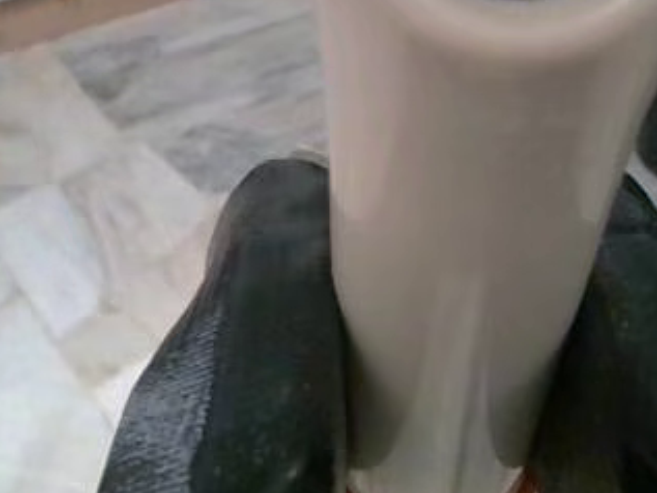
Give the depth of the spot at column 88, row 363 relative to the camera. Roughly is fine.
112 centimetres

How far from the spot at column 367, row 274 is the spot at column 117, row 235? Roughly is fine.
126 centimetres

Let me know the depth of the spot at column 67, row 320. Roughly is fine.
118 centimetres

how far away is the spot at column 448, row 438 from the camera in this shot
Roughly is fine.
8 centimetres

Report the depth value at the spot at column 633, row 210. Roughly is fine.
8 centimetres

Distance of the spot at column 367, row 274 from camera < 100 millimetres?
Yes

